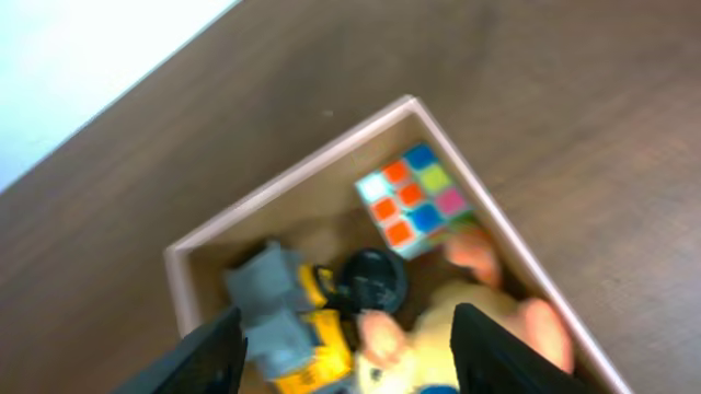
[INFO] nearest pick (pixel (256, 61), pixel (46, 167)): Pixel (256, 61)
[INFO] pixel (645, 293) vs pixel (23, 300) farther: Pixel (23, 300)
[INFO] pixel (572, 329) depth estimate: 145 millimeters
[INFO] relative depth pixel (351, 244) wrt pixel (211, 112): -118 millimeters
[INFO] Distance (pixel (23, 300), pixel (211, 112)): 325 millimeters
